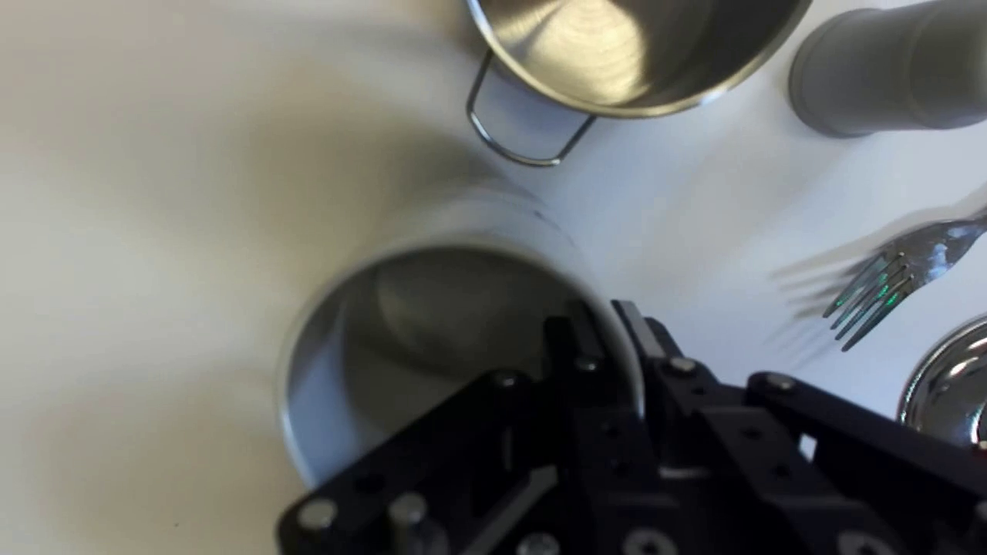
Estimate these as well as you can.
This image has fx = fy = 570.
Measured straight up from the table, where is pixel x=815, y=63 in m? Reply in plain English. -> Its height is 0.015m.
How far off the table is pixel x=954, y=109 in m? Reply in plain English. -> Its height is 0.066m.
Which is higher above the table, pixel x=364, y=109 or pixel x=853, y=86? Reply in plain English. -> It's pixel x=853, y=86.
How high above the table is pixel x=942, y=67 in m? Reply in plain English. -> It's 0.068m up.
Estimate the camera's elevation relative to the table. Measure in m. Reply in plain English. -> It's 0.231m up.
